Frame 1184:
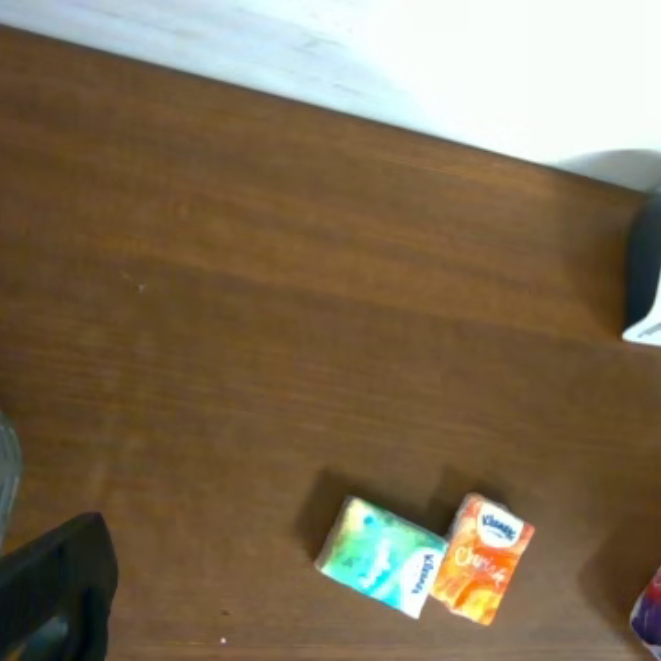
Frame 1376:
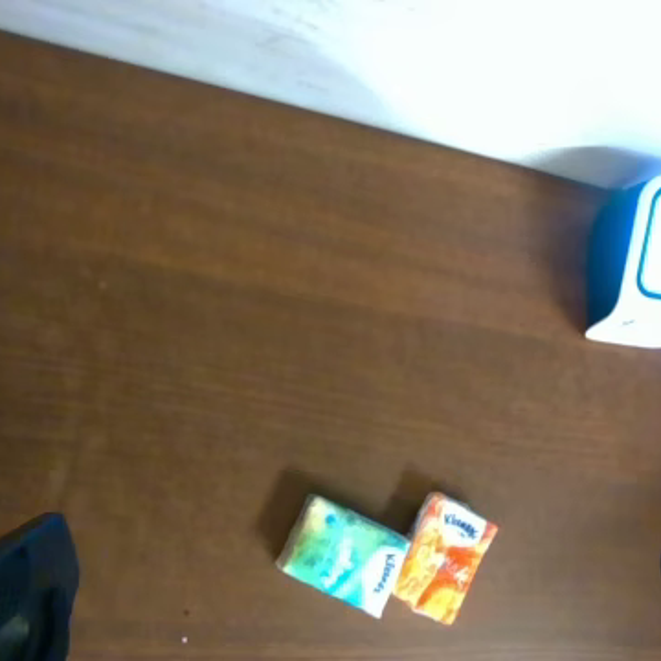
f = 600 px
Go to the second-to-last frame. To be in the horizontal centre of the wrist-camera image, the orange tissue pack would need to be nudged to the left.
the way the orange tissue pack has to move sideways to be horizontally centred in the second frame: left.
